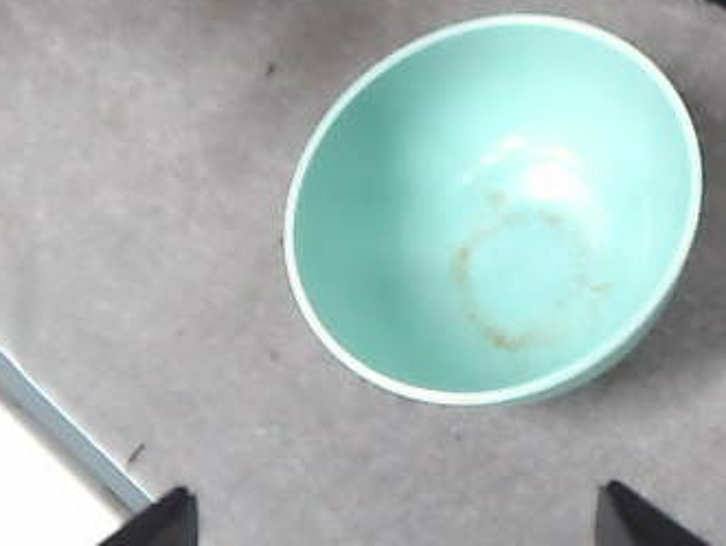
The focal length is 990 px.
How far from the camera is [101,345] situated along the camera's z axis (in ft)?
1.23

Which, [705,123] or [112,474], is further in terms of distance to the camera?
[112,474]

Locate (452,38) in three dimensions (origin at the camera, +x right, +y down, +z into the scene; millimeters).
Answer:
(28, -74, 312)

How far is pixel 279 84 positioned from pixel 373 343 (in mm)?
142

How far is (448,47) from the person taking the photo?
313mm

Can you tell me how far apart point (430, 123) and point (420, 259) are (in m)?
0.04

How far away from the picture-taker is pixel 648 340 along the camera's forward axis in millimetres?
301

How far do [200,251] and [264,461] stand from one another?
89 mm

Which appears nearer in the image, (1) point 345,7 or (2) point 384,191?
(2) point 384,191

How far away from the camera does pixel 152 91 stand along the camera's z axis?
0.42 m

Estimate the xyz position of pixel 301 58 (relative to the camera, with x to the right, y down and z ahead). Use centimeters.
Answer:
(-2.4, -8.5, 39.4)

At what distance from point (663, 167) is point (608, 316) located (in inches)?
1.93

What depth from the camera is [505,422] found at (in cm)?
30.7

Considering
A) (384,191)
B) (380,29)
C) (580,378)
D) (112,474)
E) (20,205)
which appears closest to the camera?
(580,378)

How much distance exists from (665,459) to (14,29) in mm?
348

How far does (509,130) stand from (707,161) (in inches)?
2.52

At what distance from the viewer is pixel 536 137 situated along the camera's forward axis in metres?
0.33

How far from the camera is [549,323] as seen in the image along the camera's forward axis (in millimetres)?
312

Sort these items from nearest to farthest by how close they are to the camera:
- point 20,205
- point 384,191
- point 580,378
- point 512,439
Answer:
point 580,378
point 512,439
point 384,191
point 20,205

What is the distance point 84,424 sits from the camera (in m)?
0.36

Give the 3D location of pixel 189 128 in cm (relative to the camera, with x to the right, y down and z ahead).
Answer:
(-7.0, -5.8, 40.1)

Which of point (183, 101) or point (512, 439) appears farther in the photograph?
point (183, 101)

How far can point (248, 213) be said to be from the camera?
0.37 meters
